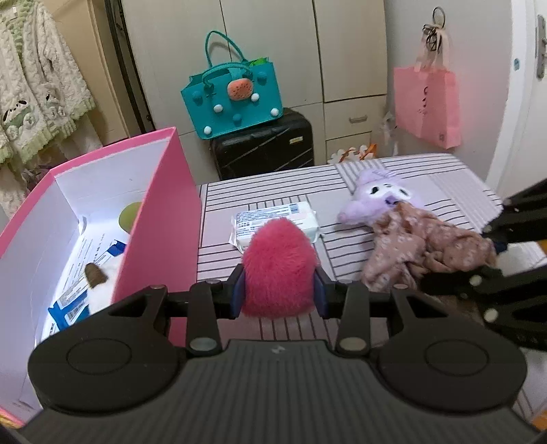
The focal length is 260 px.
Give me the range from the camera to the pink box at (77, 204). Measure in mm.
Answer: The pink box at (77, 204) sits about 274 millimeters away.
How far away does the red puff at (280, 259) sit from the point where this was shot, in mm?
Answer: It's roughly 138 millimeters from the lens.
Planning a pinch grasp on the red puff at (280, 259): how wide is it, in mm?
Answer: Somewhere near 40 millimeters.
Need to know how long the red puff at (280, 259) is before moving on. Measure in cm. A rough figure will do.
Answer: Around 6 centimeters, longest side.
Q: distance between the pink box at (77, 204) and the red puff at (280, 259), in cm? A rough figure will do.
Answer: The distance is about 31 centimeters.
